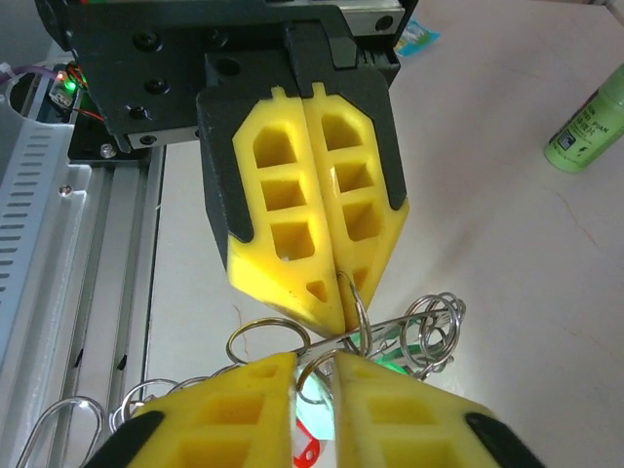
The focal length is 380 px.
Question: Moving forward 4 centimetres along where it's aimed, does the hand stay short of the red tag located at column 310, row 450? Write 1 for yes and 0 for no.
Answer: 1

Question: In the left-right direction, how far is the red tag located at column 310, row 450 from the fingers, in centimetres? Reply in plain English.
Answer: Roughly 0.2 centimetres to the left.

